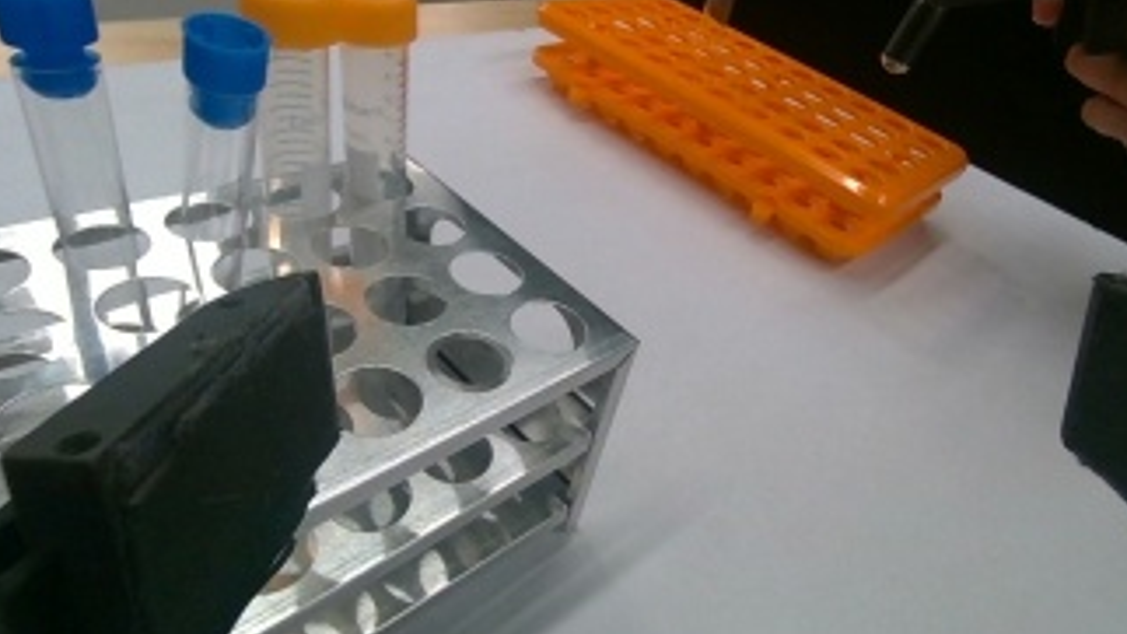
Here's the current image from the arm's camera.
<question>Seen from the wrist camera, is moving the blue cap near (225, 43) toward the orange rack near (806, 155) a move to the right or to the left?
(A) left
(B) right</question>
<answer>(B) right</answer>
<question>To reach the orange rack near (806, 155), which is stationary, would the blue cap near (225, 43) move closer to the camera or farther from the camera?
(A) farther
(B) closer</question>
<answer>(A) farther</answer>
<question>Is the gripper opening of 30 millimeters wide enough to fit around the blue cap near (225, 43)?
(A) Yes
(B) No</question>
<answer>(A) Yes</answer>
